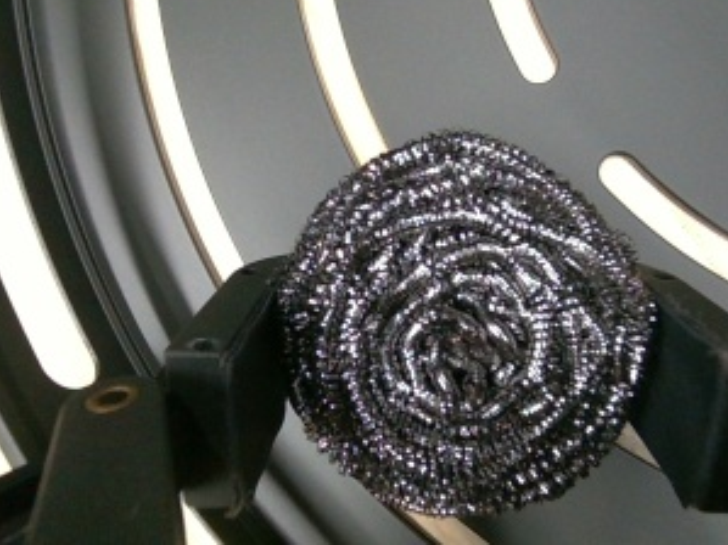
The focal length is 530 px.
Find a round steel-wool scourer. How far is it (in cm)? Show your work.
Location: (466, 302)
Edge pixels: (311, 220), (609, 443)
Size in the image = √((609 − 311)² + (443 − 220)²) = 372 px
True size ≈ 4.7 cm
Depth = focal length × true size / size in the image = 530 × 4.7 / 372 = 6.7 cm
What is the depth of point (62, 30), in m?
0.123
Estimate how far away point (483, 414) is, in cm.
6.3
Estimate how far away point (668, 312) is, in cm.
7.6
